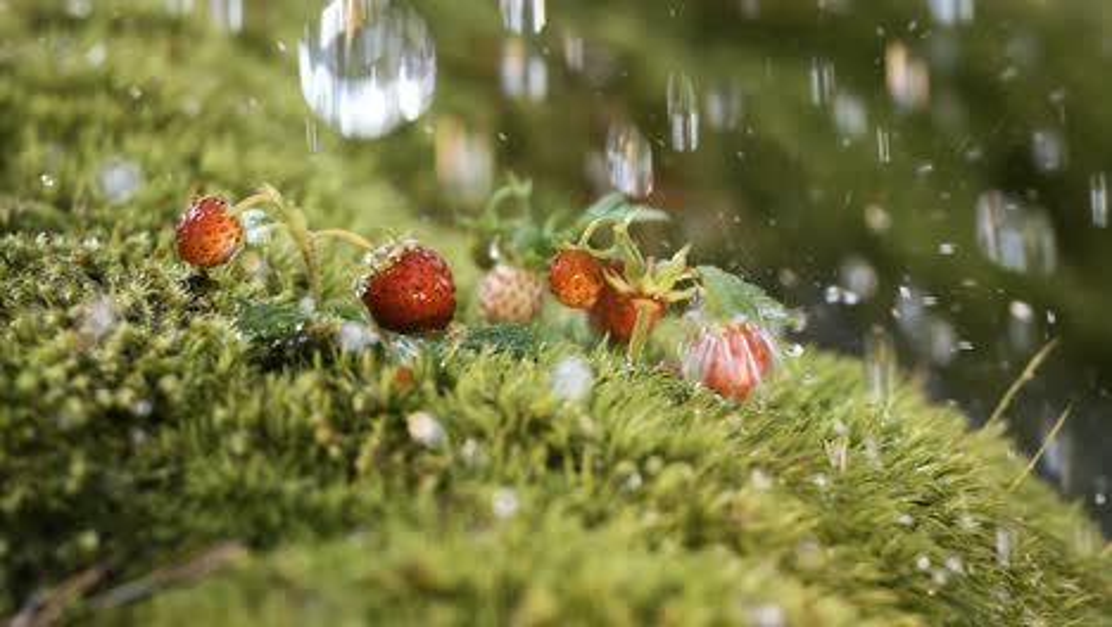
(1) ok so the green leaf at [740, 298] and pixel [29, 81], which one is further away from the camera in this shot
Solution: pixel [29, 81]
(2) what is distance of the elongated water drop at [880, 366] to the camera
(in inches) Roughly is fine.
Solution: 12in
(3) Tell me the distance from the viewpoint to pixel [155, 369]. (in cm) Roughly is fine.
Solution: 22cm
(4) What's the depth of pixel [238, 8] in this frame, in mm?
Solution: 397mm
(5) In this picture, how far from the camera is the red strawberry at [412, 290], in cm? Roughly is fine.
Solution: 23cm
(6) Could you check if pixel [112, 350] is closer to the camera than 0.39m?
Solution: yes
